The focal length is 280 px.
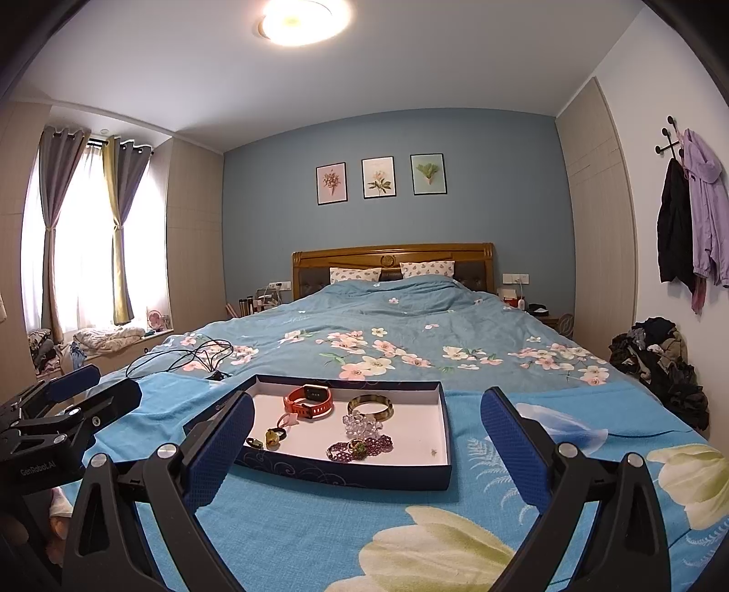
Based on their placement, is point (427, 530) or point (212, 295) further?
point (212, 295)

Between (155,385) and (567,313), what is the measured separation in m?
2.855

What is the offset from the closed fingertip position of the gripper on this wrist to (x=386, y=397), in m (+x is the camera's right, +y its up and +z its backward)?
(0.029, -0.082, -0.265)

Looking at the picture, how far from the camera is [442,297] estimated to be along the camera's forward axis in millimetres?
1807

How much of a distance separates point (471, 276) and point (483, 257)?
0.675 feet

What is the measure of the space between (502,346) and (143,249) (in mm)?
2871

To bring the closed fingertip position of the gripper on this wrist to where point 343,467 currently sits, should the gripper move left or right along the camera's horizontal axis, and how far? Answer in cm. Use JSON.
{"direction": "left", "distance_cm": 2.1}

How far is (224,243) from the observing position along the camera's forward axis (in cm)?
277.8

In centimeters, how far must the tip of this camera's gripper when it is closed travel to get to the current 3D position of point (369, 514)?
14.4

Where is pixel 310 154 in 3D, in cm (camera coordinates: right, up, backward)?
(-54.2, 158.5, -239.7)

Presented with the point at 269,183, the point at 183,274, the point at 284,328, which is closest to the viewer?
the point at 284,328

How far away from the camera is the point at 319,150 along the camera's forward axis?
2.372 meters

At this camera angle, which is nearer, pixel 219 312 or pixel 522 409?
pixel 522 409

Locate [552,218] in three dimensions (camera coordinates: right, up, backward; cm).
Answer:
(168.3, 87.5, -200.2)

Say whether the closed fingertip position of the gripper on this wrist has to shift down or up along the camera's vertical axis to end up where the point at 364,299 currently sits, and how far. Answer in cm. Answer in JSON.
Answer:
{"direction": "up", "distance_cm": 13.8}

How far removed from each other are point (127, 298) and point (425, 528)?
275.8 cm

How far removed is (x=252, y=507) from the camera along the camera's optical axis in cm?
19.1

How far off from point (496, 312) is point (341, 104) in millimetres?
2198

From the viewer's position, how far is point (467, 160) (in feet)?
6.873

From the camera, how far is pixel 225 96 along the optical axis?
1537 millimetres

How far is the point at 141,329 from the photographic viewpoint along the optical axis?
1805 mm

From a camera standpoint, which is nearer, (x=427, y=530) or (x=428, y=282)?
(x=427, y=530)

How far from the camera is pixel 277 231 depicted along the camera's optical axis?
2.611m

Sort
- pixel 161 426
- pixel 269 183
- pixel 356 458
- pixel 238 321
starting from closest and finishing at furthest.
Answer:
pixel 356 458 → pixel 161 426 → pixel 238 321 → pixel 269 183

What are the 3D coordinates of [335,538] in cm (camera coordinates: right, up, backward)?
(-2.3, -17.2, -16.4)

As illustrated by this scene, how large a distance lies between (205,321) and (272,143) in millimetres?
2006

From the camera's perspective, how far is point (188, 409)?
1.163ft
